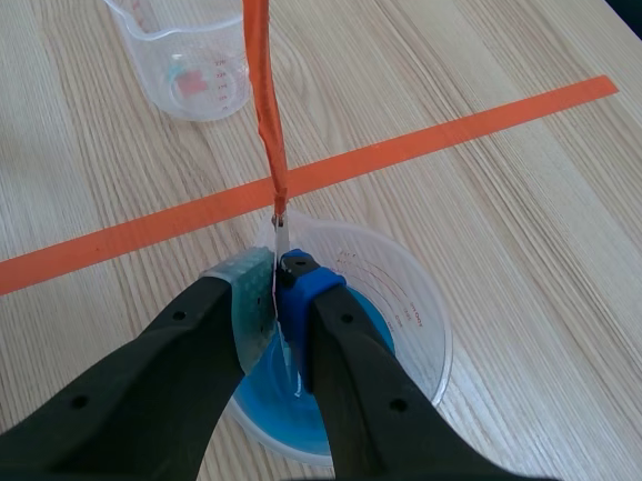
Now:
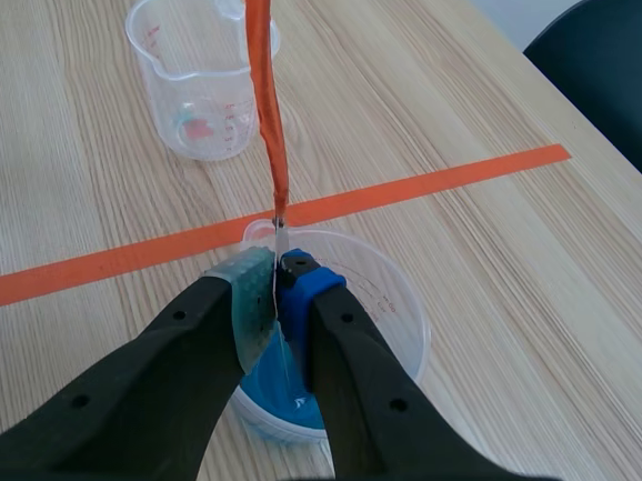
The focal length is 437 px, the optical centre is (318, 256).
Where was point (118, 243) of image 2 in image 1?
[113, 222]
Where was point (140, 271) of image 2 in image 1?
[138, 252]
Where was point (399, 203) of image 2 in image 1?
[416, 159]
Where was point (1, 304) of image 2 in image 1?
[0, 294]
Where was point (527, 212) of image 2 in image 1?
[562, 162]
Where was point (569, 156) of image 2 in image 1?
[615, 89]
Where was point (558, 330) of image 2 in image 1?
[590, 297]
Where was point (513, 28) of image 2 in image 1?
out of view
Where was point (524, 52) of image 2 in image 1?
out of view
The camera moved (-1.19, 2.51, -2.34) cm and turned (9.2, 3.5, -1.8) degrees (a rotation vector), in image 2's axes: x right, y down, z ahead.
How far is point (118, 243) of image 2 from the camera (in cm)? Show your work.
Match in image 1: (113, 222)
Lens distortion: small
Without the rotation = (113, 222) rotated by (-9.2, -3.5, 1.8) degrees = (80, 285)
Disparity in y = 285 − 243 = 42 px
Pixels from centre = 285 − 256 = 29 px
Depth = (focal length × move down − pixels from centre × move ahead) / disparity = (437 × 2.51 − 29 × (-2.34)) / 42 = (1096.87 − (-67.86)) / 42 = 1164.73 / 42 = 27.7 cm
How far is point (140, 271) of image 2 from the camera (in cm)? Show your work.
Match in image 1: (138, 252)
Lens distortion: small
Without the rotation = (138, 252) rotated by (-9.2, -3.5, 1.8) degrees = (103, 317)
Disparity in y = 317 − 271 = 46 px
Pixels from centre = 317 − 256 = 61 px
Depth = (focal length × move down − pixels from centre × move ahead) / disparity = (437 × 2.51 − 61 × (-2.34)) / 46 = (1096.87 − (-142.74)) / 46 = 1239.61 / 46 = 26.9 cm
